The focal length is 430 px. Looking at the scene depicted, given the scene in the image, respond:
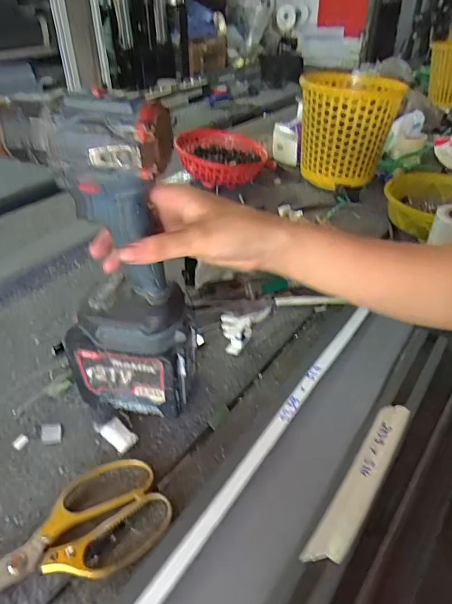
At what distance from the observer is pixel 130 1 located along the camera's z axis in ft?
6.391

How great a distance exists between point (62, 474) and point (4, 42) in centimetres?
225.6

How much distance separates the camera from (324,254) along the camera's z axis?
356 mm

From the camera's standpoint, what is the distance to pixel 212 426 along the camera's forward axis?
0.430 meters

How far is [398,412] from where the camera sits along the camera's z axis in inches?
16.28

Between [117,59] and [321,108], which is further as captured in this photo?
[117,59]

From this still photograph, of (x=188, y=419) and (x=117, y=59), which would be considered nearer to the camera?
(x=188, y=419)

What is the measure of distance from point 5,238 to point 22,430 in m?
0.445

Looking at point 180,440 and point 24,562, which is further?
point 180,440

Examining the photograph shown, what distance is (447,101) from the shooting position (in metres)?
1.478

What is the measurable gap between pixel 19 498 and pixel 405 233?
680mm

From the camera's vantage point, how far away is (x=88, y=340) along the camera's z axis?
390 mm

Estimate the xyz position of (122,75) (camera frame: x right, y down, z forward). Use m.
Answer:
(-0.608, -1.325, 2.547)

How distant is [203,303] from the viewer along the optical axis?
22.49 inches

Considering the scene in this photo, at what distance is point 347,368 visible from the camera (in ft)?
1.522

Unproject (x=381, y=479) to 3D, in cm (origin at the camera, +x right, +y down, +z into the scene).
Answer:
(12.8, 14.6, 35.7)

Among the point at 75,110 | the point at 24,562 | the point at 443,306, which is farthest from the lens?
the point at 443,306

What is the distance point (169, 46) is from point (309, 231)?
7.480 ft

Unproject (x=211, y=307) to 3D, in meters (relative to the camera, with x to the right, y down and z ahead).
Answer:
(-0.019, 0.007, 0.569)

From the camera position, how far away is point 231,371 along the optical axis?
1.597 feet

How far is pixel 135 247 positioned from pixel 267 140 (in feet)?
2.955

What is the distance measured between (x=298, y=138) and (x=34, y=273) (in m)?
0.673

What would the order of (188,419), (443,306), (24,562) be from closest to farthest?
(24,562)
(443,306)
(188,419)
